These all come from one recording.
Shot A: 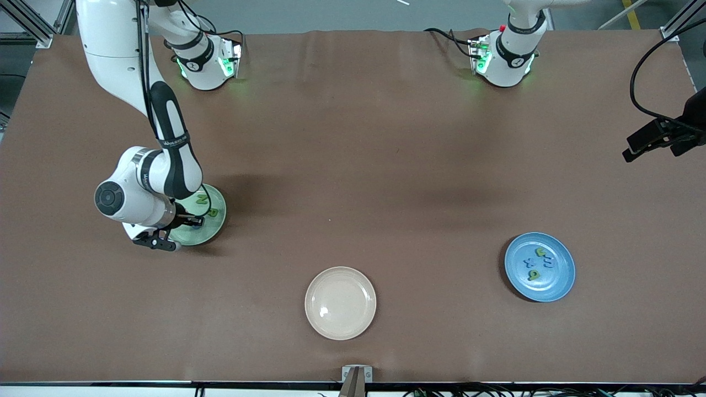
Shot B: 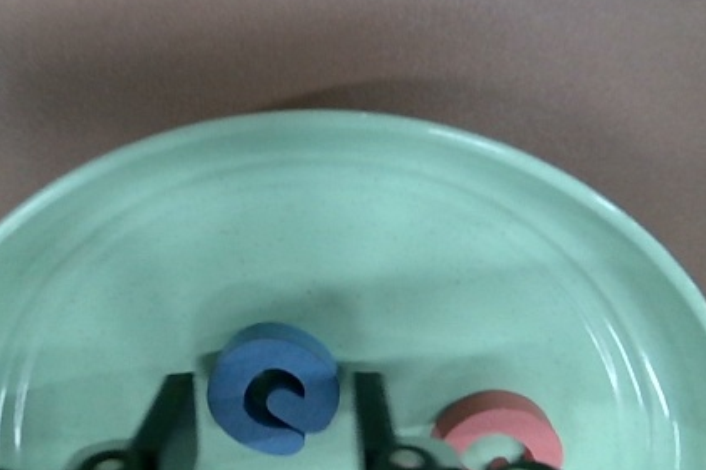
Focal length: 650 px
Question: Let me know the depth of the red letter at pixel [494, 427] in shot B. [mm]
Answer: Looks like 157 mm.

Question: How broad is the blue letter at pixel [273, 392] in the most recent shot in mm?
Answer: Around 31 mm, I'd say.

